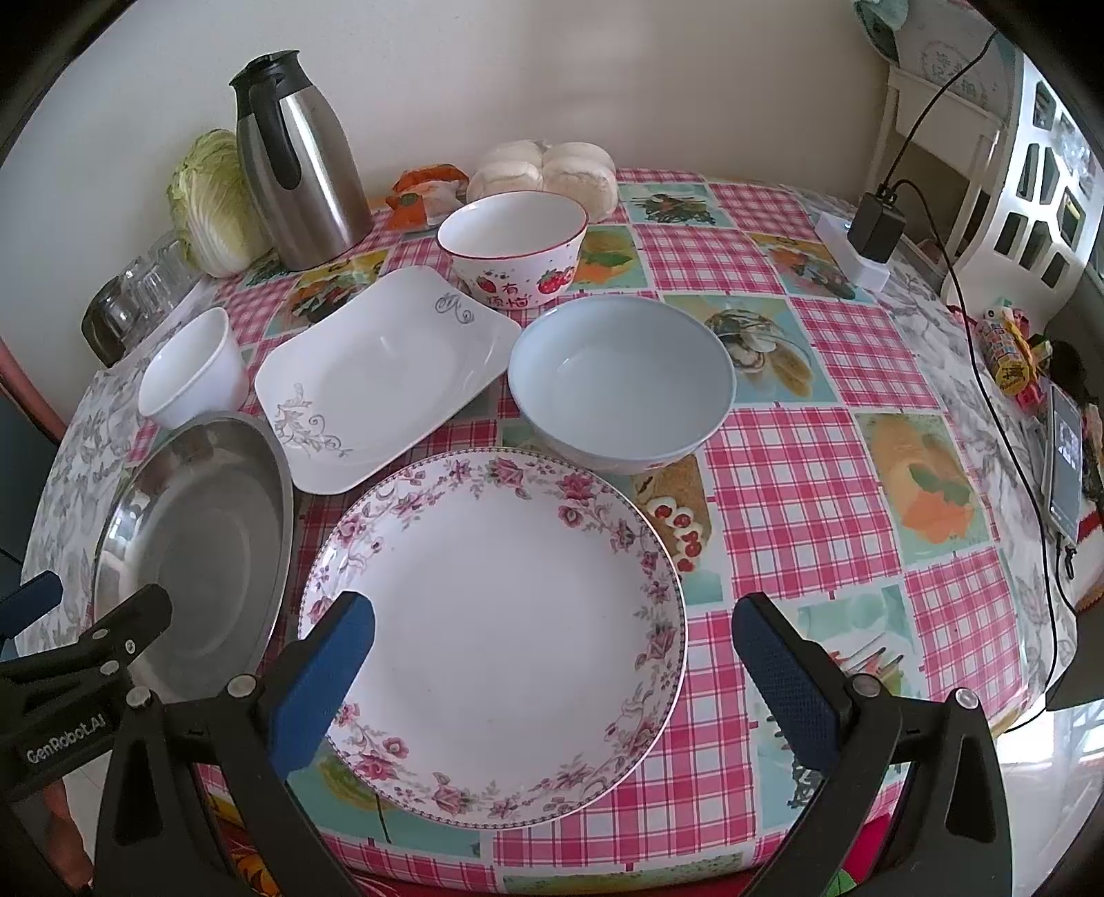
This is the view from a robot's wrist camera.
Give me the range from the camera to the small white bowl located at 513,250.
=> Roughly 13.1 inches
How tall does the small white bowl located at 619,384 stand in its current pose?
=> Roughly 2.2 inches
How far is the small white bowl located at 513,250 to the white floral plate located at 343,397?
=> Roughly 7.6 inches
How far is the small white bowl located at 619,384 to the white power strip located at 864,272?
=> Roughly 13.0 inches
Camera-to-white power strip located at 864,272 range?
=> Roughly 12.1 inches
